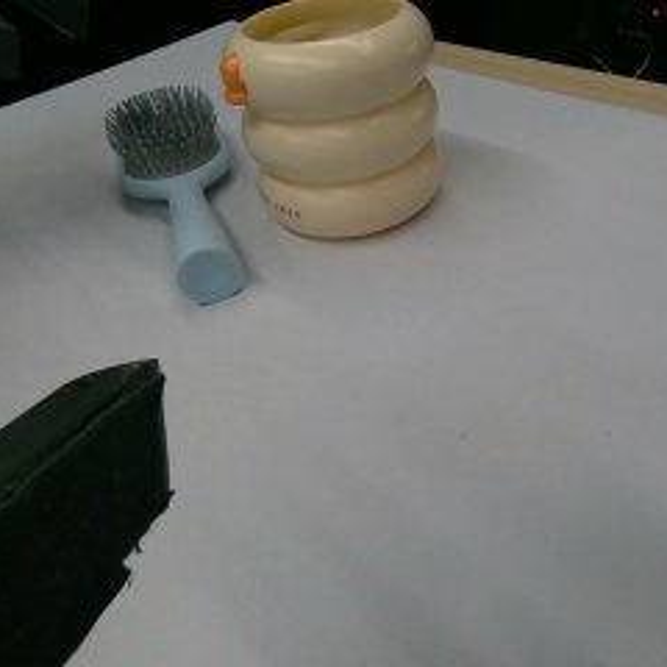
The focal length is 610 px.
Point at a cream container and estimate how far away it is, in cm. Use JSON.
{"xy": [323, 65], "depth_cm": 25.7}
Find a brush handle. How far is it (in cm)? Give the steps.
Pixel: (209, 270)
Edge pixels: (175, 253), (223, 229)
Apparent size = √((223 − 175)² + (253 − 229)²) = 54 px
Real size ≈ 2.7 cm
Distance from the camera = focal length × real size ÷ apparent size = 610 × 2.7 ÷ 54 = 30.5 cm
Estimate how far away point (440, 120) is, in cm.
41.8
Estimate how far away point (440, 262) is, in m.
0.299
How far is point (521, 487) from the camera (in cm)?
20.2
